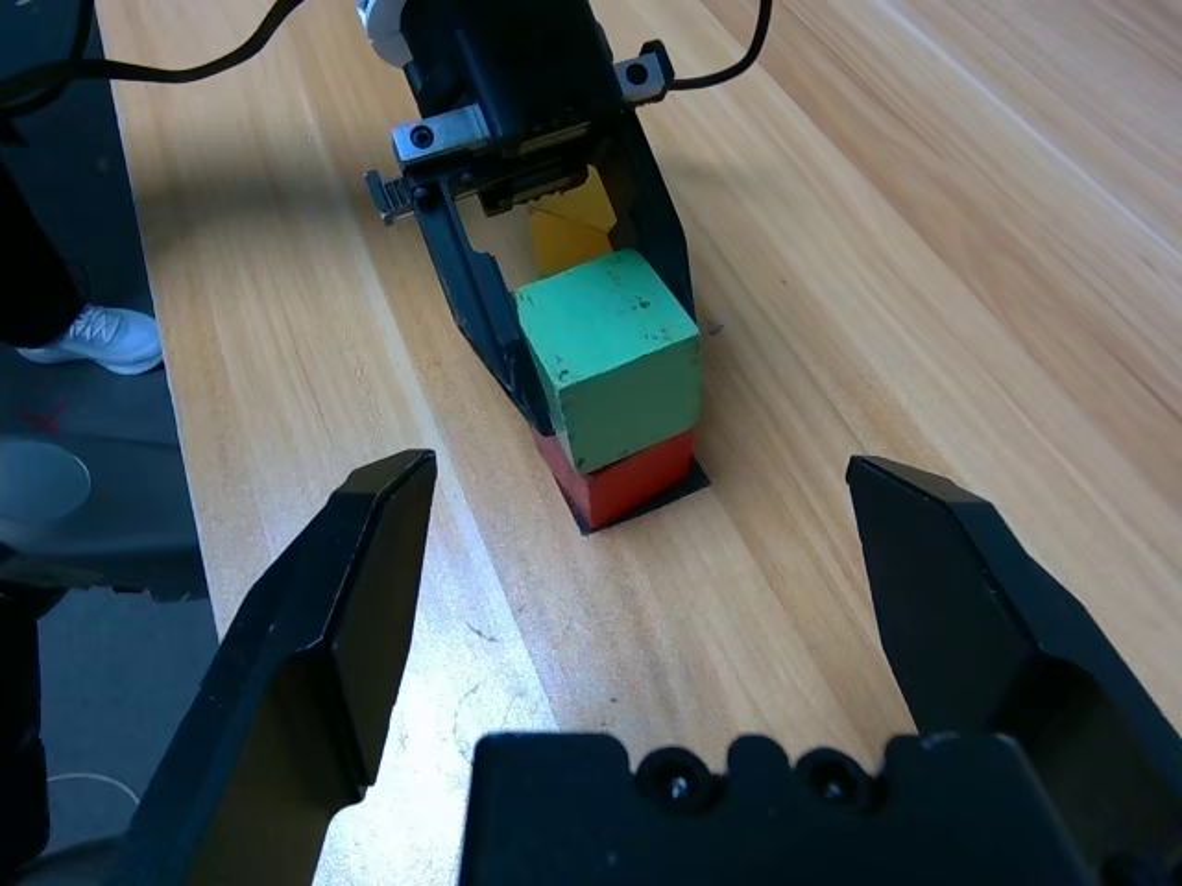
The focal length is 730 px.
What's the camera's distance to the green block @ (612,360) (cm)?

roughly 18.6cm

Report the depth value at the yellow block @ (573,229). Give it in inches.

roughly 10.7in

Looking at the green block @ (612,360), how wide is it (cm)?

roughly 4.3cm

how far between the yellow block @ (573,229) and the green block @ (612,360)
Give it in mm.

roughly 104mm

